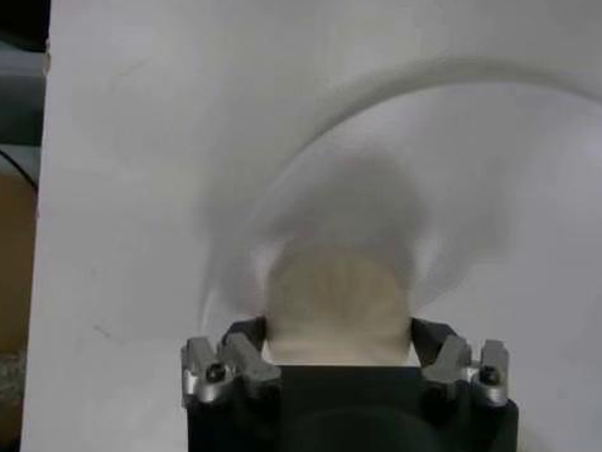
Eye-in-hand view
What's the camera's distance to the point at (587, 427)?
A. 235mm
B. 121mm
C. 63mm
A
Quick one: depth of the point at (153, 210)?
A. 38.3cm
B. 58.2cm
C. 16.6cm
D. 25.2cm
D
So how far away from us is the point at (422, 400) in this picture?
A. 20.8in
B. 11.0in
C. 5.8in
C
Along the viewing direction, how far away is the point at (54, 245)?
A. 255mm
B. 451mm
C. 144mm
A
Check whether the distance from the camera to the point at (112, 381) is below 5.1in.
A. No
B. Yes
A
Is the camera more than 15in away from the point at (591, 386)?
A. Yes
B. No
B
